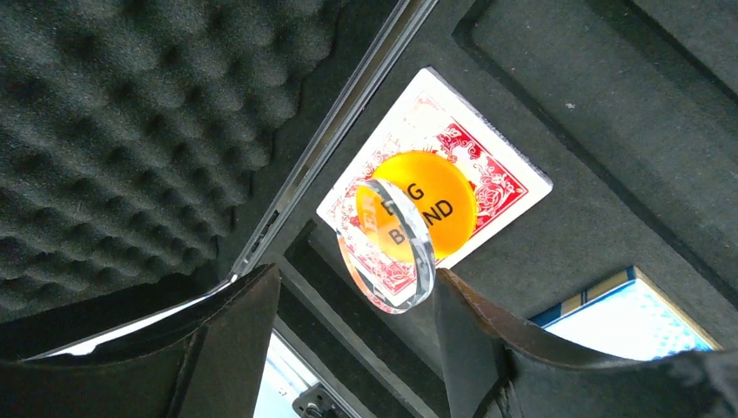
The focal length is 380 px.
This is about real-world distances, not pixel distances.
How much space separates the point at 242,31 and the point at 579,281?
156 mm

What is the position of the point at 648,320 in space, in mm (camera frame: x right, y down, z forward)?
(99, 39, 133)

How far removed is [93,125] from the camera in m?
0.13

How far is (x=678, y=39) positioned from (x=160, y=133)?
0.18 metres

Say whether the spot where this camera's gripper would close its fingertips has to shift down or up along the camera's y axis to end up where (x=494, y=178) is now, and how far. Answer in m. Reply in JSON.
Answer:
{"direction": "up", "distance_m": 0.036}

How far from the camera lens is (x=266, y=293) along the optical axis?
0.422 ft

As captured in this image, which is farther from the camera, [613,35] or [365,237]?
[365,237]

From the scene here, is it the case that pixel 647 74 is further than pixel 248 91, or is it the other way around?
pixel 248 91

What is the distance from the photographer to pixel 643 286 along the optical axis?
13.0cm

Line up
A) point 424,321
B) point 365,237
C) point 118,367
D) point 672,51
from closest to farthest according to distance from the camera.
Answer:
1. point 118,367
2. point 672,51
3. point 365,237
4. point 424,321

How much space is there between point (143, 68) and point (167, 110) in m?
0.03

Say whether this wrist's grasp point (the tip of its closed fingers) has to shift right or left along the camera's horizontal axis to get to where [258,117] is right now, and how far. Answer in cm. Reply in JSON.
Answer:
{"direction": "left", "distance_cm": 4.5}

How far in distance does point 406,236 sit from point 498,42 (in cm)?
8.5

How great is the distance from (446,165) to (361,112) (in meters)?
0.04

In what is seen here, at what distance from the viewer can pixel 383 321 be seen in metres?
0.24

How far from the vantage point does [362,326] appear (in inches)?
9.08

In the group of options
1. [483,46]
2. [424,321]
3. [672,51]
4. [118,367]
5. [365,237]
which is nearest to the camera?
[118,367]

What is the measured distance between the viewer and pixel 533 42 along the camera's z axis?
141mm

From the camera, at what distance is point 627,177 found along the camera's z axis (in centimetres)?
14.3

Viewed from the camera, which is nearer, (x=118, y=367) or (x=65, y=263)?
(x=118, y=367)

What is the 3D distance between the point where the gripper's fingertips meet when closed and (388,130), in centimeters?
5.9

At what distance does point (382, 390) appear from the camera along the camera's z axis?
0.27 m

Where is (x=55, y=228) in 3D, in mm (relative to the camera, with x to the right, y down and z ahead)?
(-135, 8, 157)

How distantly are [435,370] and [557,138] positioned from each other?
0.17 meters

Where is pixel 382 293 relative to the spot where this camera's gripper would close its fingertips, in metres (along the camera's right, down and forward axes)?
(0.011, 0.016, 0.034)

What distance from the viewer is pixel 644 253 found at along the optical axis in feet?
0.43

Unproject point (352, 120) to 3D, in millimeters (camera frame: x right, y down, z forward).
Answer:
(-9, -40, 165)
